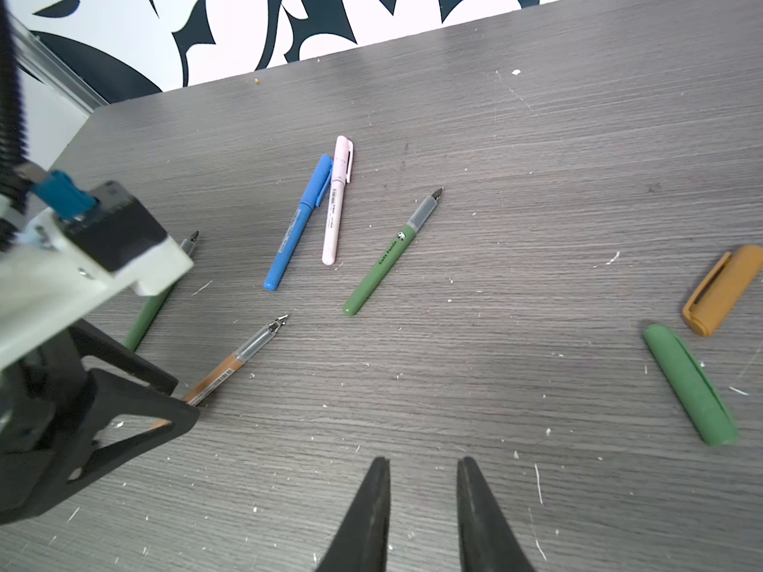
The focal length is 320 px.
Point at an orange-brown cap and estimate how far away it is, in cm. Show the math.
Position in the image: (726, 290)
Edges: (690, 329), (755, 245)
Size in the image = sqrt((755 - 690)**2 + (329 - 245)**2) = 106 px
Actual size ~ 6.0 cm
Depth = focal length * actual size / size in the image = 320 * 6.0 / 106 = 18.1 cm
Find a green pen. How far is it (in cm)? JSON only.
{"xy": [388, 255], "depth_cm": 24.8}
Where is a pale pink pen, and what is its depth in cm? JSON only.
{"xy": [336, 200], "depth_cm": 29.2}
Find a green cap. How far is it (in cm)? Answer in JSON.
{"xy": [692, 384], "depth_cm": 16.1}
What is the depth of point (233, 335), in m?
0.267
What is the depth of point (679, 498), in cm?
15.1
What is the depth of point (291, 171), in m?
0.347
